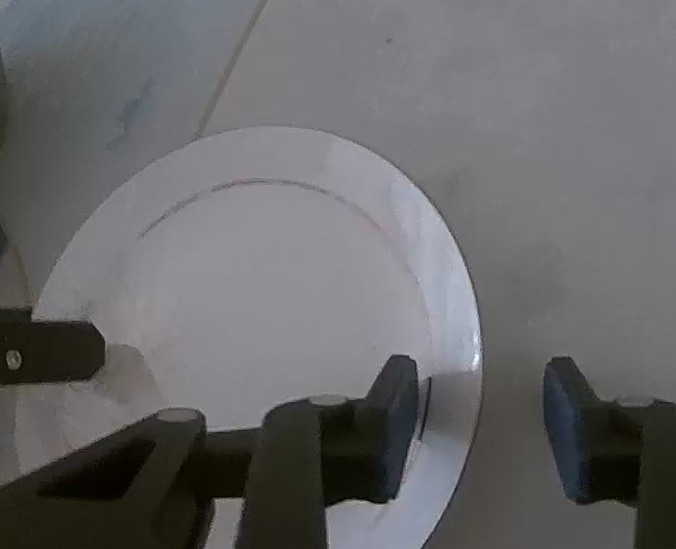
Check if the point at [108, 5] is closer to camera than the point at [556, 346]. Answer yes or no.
no
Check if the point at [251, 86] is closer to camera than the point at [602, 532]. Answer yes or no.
no
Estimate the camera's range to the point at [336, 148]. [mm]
That's 206 millimetres.
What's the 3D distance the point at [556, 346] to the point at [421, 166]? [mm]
Roughly 72 millimetres.
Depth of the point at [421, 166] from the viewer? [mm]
The depth is 211 millimetres.
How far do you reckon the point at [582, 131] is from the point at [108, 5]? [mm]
Best guess: 249 millimetres.
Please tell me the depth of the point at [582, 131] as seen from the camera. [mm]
Approximately 194 millimetres.
